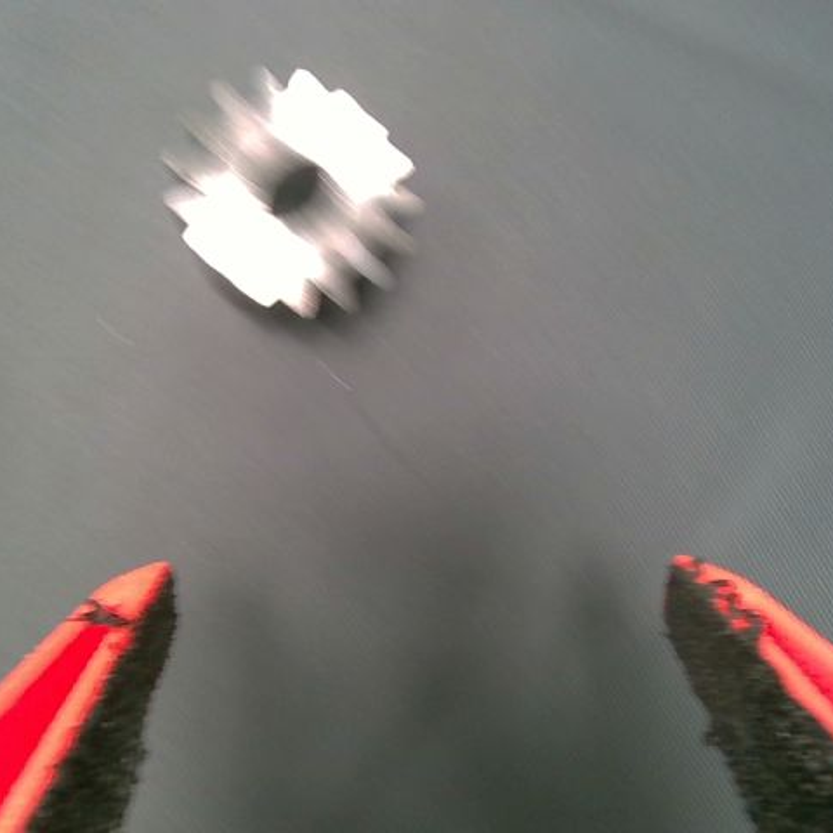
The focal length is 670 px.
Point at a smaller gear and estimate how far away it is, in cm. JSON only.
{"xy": [294, 200], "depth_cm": 13.4}
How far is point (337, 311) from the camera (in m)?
0.142
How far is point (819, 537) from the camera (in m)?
0.153
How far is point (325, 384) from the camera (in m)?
0.141
